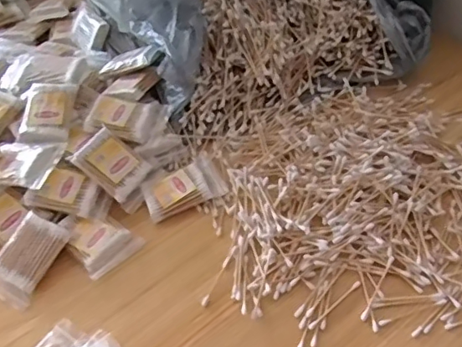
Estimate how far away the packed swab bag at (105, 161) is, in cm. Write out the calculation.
Opposite edges: (86, 142), (139, 187)
True span ≈ 7.6 cm
Span in pixels = √((139 − 86)² + (187 − 142)²) = 70 px
Focal length ≈ 540 px
Depth = focal length × true span / span in pixels = 540 × 7.6 / 70 = 58.6 cm
